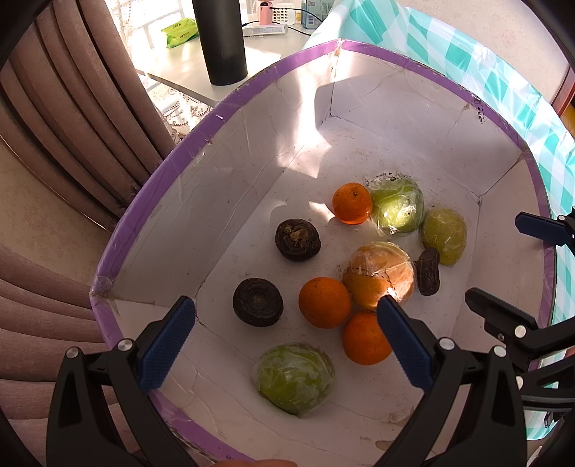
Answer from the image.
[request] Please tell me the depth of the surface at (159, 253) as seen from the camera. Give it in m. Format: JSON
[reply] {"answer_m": 0.124}
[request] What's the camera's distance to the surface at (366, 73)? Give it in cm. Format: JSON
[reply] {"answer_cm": 18.5}
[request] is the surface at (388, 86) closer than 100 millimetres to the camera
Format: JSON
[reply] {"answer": false}
